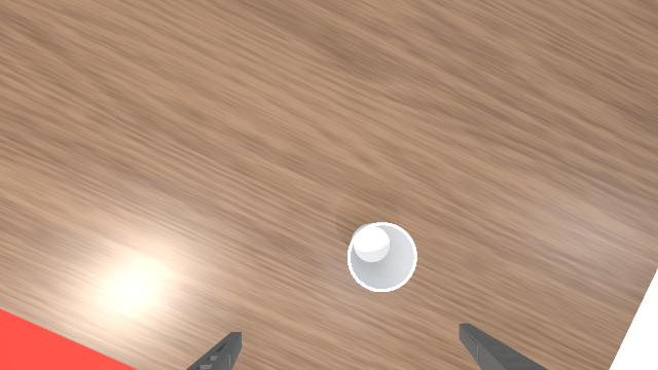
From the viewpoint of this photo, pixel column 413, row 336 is 45.4 cm away.
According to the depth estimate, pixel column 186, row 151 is 44.1 cm from the camera.
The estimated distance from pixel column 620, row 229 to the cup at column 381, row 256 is 31.3 cm.
